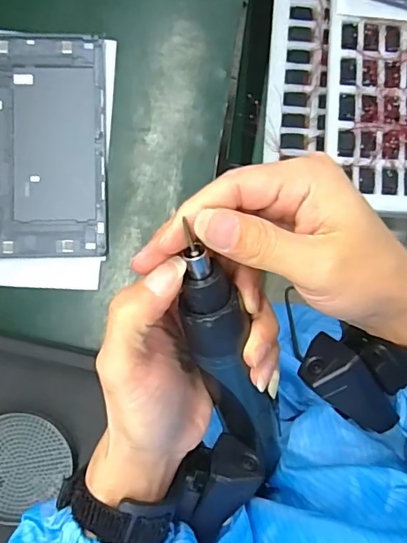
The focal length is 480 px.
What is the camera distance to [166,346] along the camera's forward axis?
0.231 metres

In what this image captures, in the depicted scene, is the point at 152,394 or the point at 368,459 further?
the point at 368,459

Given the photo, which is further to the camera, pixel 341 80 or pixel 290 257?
pixel 341 80

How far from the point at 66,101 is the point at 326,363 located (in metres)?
0.461

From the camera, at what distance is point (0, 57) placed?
0.582 m

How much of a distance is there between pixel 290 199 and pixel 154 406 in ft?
0.357

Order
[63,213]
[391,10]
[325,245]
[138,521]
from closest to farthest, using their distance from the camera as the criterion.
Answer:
[325,245] < [138,521] < [63,213] < [391,10]

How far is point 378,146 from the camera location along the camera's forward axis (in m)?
0.723

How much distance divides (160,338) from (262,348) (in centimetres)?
5.0

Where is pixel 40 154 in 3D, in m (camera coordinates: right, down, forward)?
(-0.184, -0.133, 0.573)

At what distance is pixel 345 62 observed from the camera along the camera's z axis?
741mm

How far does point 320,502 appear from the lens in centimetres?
28.4

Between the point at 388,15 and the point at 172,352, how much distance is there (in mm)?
726

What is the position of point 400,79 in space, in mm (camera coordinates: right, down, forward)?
(306, -296, 735)

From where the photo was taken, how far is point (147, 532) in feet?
0.791

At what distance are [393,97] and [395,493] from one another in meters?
0.652

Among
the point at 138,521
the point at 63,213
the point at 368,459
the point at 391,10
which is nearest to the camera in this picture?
the point at 138,521

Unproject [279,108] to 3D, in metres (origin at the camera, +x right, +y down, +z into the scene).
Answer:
(0.120, -0.253, 0.752)

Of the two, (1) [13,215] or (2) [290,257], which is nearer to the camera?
(2) [290,257]

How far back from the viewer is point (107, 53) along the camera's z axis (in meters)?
0.582

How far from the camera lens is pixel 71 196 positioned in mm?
563

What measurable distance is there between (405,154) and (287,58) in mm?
242

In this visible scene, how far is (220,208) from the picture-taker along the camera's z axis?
0.665 ft
